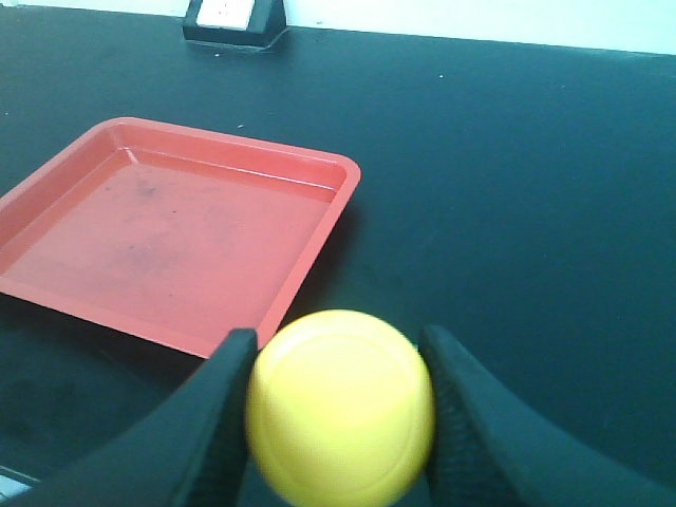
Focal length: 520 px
The depth offset of the surface at (19, 31) relative to the surface at (455, 174) is 36.6 cm.
The distance between the camera and the surface at (83, 311) comes out to 41.4 cm.
The picture puts the surface at (544, 146) at a depth of 59.2 cm.
